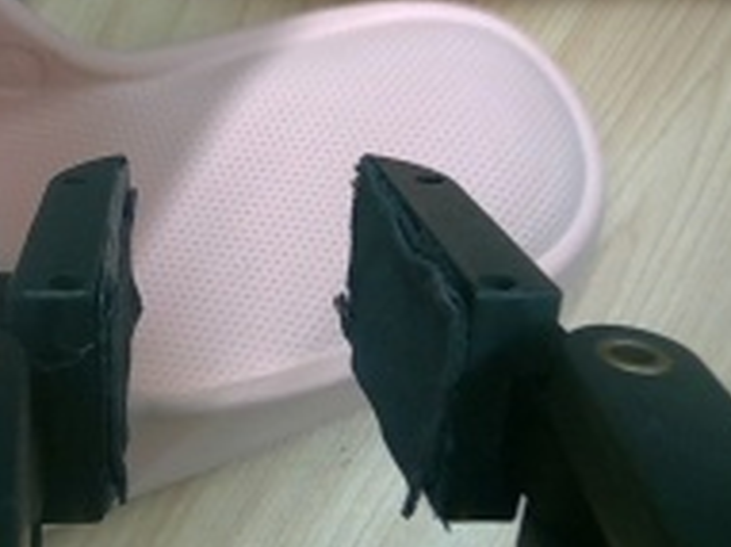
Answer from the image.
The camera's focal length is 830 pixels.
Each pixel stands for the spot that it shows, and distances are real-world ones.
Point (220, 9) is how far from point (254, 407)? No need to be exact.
11cm.

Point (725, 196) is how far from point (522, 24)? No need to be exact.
7cm.

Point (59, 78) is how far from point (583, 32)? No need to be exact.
14cm.

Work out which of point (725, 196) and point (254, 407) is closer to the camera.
Point (254, 407).

